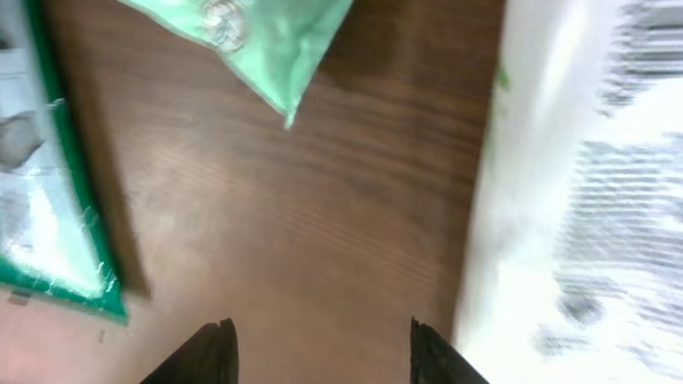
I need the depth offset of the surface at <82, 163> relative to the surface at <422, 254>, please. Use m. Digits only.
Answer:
0.038
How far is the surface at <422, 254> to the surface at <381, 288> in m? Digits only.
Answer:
0.021
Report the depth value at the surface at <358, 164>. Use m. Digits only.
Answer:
0.135
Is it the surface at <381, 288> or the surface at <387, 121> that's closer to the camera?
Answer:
surface at <387, 121>
